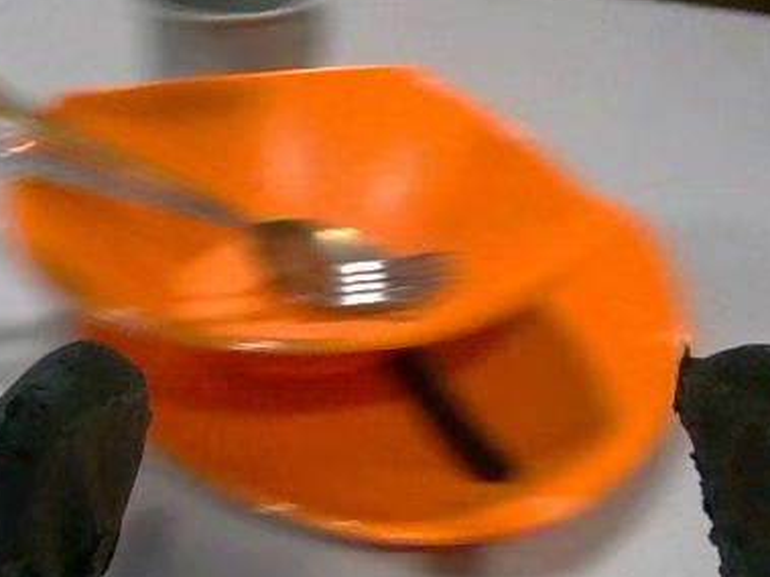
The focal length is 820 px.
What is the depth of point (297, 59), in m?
0.362
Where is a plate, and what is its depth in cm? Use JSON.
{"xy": [523, 447], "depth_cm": 24.4}
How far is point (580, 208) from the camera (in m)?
0.259
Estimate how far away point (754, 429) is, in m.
0.084
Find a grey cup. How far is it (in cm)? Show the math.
Pixel: (226, 23)
Endpoints: (143, 27), (323, 16)
Span in the image = sqrt((323 - 143)^2 + (27 - 16)^2) = 180 px
Actual span ≈ 7.9 cm
Depth = focal length * actual span / span in the image = 820 * 7.9 / 180 = 36.0 cm
